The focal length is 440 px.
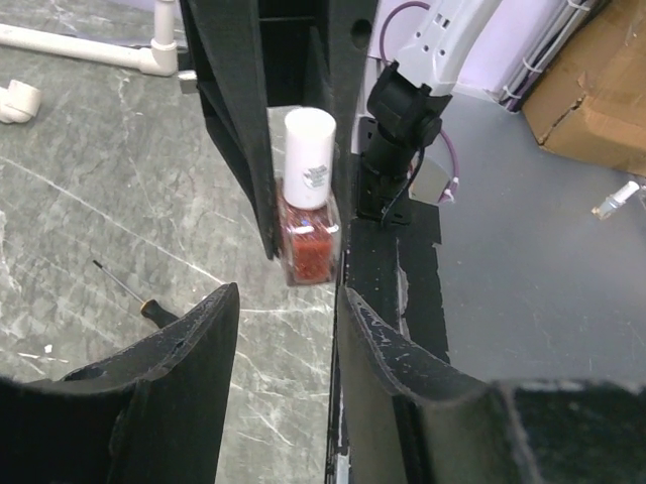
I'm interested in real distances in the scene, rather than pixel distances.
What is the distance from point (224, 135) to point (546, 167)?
2.194ft

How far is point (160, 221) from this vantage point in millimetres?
476

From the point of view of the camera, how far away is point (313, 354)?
0.429 m

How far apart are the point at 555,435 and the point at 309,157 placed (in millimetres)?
113

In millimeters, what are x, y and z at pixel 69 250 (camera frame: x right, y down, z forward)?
(-256, 9, 427)

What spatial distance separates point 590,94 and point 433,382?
745 mm

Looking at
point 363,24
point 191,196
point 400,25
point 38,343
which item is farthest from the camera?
point 400,25

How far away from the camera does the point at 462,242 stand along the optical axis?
567 millimetres

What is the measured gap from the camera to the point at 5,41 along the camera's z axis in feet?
1.867

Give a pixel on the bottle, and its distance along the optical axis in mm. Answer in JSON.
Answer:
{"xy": [307, 227], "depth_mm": 154}

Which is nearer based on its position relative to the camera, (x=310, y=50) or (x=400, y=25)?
(x=310, y=50)

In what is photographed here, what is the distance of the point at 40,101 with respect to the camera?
53.6cm

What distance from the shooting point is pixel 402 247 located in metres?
0.535

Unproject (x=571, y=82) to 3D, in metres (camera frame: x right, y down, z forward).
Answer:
(0.394, -0.254, 0.703)

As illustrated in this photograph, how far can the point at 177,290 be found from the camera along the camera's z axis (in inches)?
17.00

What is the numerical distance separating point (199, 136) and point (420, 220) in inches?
12.20

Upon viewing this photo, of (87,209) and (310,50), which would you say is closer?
(310,50)

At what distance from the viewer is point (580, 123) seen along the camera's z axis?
0.689 metres
